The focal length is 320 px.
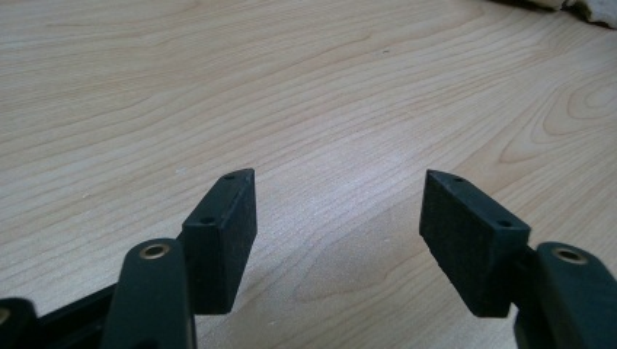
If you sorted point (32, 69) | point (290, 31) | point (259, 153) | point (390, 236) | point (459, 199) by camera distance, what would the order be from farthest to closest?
point (290, 31)
point (32, 69)
point (259, 153)
point (390, 236)
point (459, 199)

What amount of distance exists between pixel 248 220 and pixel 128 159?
0.09 meters

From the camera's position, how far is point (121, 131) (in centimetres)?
15.4

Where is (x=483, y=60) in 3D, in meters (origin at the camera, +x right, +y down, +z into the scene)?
(0.128, -0.084, 0.229)

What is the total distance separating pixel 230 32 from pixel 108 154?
0.12m

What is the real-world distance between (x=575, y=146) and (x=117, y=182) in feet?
0.79

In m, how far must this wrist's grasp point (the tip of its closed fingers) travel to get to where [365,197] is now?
0.04

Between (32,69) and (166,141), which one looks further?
(32,69)

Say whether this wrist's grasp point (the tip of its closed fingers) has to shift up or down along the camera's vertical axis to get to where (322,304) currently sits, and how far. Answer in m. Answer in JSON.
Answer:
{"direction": "down", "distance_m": 0.040}

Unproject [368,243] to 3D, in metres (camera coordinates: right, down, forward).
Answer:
(0.025, 0.028, 0.131)

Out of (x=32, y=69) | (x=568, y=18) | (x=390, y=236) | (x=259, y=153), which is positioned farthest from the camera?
(x=568, y=18)

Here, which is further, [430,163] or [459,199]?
[430,163]

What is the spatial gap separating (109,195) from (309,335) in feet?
0.32

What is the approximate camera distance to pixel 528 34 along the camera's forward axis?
263 millimetres

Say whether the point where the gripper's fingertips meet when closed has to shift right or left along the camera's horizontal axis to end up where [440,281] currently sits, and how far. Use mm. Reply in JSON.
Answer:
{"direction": "right", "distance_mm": 42}

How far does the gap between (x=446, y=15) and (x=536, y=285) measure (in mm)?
272

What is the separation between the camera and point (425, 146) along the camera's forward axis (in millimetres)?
168

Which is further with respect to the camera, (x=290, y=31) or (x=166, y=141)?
(x=290, y=31)

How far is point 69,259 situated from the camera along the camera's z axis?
0.12 m

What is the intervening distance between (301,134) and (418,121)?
0.225 feet

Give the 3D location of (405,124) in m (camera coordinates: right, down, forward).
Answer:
(0.054, -0.028, 0.177)

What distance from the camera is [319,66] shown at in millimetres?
204

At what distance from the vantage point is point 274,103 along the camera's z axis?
0.18m

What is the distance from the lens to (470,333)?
0.372 feet

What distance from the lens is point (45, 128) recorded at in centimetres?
15.0

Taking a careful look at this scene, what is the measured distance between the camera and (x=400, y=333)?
0.364ft

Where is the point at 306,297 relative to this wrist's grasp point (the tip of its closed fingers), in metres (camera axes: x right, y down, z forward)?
(-0.010, 0.037, 0.002)
